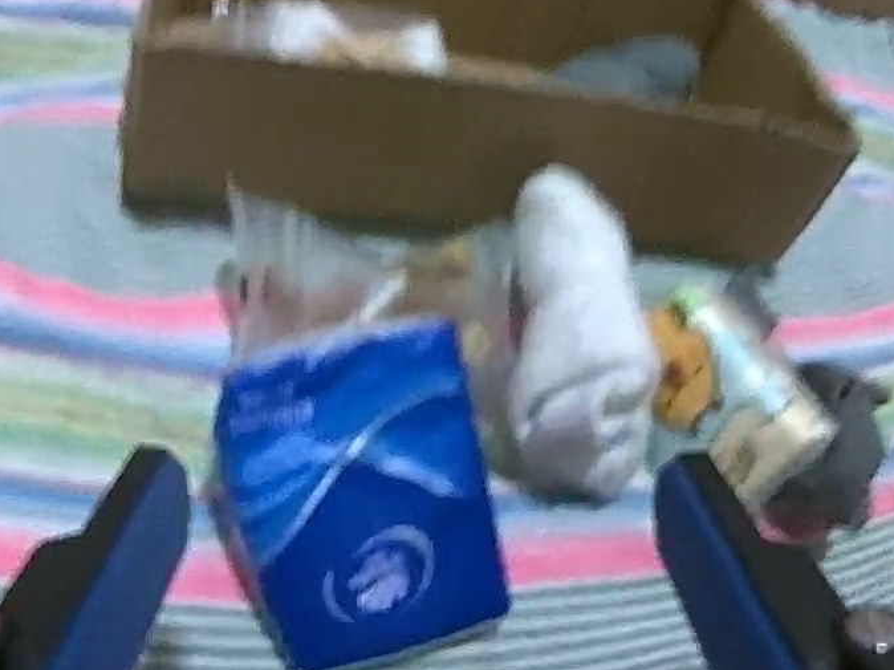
(1) Which way should the box near (726,177) be pushed to move it toward the middle of the photo, left or right?
Solution: left
(2) Looking at a transparency of this image from its reverse side, is the box near (726,177) to the right or left?
Solution: left
